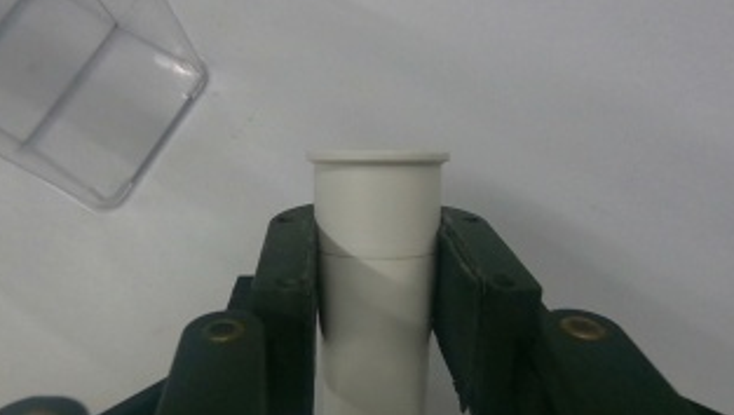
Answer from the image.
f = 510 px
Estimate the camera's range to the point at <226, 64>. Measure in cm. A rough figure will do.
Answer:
17 cm.
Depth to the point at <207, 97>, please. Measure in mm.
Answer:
169 mm.
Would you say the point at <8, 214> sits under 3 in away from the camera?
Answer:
No.
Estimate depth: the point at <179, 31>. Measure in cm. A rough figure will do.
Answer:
18 cm.
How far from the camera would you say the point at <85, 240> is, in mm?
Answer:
156 mm.
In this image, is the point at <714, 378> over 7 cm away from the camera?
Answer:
Yes.
